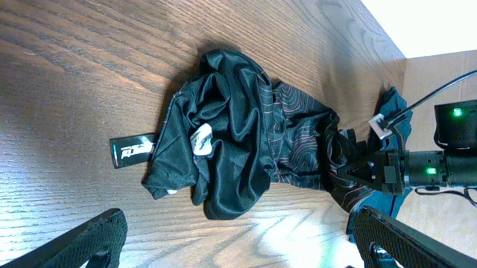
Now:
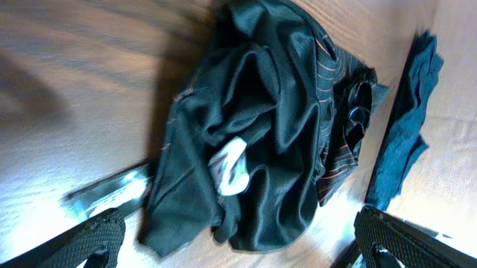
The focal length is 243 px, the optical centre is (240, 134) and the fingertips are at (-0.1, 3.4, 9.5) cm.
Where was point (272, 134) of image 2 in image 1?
[229, 125]
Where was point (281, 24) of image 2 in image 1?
[236, 64]
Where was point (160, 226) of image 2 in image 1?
[157, 171]
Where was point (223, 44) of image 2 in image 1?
[202, 73]
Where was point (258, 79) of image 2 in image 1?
[218, 90]
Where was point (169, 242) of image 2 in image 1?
[160, 185]
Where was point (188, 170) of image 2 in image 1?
[177, 136]
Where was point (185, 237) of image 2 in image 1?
[171, 182]
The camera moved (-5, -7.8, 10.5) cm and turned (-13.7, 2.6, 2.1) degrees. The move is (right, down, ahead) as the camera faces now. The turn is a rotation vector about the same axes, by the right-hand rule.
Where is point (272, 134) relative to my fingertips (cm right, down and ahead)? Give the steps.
Same point in image 1: (229, 125)
Lens distortion: small
Without the rotation = (229, 125) rotated by (13.7, -2.6, -2.1) degrees = (216, 66)
Disparity in y = 66 − 134 = -68 px
Pixels from centre = 66 − 134 = -68 px
Depth = (focal length × move down − pixels from centre × move ahead) ÷ disparity = (243 × (-7.8) − (-68) × 10.5) ÷ (-68) = (-1895.4 − (-714)) ÷ (-68) = -1181.4 ÷ (-68) = 17.4 cm
Right of the camera = (x − centre x) × depth ÷ focal length = (272 − 240) × 17.4 ÷ 243 = 2.3 cm
Down from the camera = (y − centre y) × depth ÷ focal length = (134 − 134) × 17.4 ÷ 243 = 0.0 cm
Offset = (right, down, depth) − fingertips = (2.3, 0.0, 17.4) − (-0.1, 3.4, 9.5) = (2.4, -3.4, 7.9) cm
Would the fingertips close on that exact spot? no
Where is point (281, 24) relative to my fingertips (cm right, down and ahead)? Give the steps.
Same point in image 1: (236, 64)
Lens distortion: small
Without the rotation = (236, 64) rotated by (13.7, -2.6, -2.1) degrees = (220, -5)
Disparity in x = 220 − 281 = -61 px
Pixels from centre = 220 − 240 = -20 px
Depth = (focal length × move right − pixels from centre × move ahead) ÷ disparity = (243 × (-5) − (-20) × 10.5) ÷ (-61) = (-1215 − (-210)) ÷ (-61) = -1005 ÷ (-61) = 16.5 cm
Right of the camera = (x − centre x) × depth ÷ focal length = (281 − 240) × 16.5 ÷ 243 = 2.8 cm
Down from the camera = (y − centre y) × depth ÷ focal length = (24 − 134) × 16.5 ÷ 243 = -7.5 cm
Offset = (right, down, depth) − fingertips = (2.8, -7.5, 16.5) − (-0.1, 3.4, 9.5) = (2.9, -10.9, 7.0) cm
Would the fingertips close on that exact spot? no
